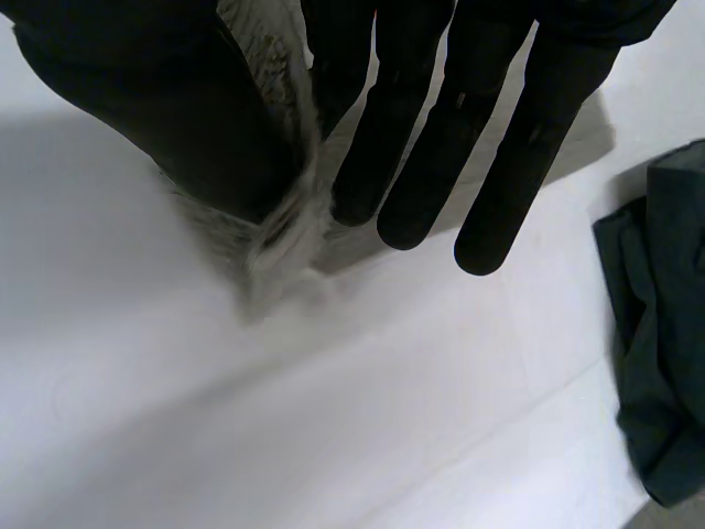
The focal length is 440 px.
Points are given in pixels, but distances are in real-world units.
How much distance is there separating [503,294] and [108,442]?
219 mm

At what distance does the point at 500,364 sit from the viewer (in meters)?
0.263

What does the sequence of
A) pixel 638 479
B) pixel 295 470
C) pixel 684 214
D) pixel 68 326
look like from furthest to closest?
pixel 638 479, pixel 684 214, pixel 295 470, pixel 68 326

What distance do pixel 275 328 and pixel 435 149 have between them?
109 millimetres

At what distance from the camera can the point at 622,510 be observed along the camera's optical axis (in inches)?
12.50

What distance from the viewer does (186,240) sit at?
0.597ft

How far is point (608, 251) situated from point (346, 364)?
0.209 meters

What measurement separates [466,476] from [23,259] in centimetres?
24.2

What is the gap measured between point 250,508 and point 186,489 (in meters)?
0.030

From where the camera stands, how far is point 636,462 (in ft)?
1.040

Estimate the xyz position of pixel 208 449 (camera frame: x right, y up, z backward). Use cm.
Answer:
(-6.0, -8.0, -18.4)

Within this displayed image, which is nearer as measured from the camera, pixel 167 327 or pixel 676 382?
pixel 167 327

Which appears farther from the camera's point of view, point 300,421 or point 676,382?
point 676,382

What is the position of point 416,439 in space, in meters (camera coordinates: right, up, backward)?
(0.037, -0.096, -0.233)

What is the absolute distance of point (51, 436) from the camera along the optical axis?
15.8 cm

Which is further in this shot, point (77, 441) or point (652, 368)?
point (652, 368)

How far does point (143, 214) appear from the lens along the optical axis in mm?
175

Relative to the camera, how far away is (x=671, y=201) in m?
0.265

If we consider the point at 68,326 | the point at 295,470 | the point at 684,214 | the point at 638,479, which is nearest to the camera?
the point at 68,326

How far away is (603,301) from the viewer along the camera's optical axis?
12.27 inches

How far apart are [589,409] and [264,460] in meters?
0.233

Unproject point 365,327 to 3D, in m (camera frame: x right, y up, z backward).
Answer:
(0.008, -0.034, -0.220)

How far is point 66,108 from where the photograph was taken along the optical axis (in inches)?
6.42
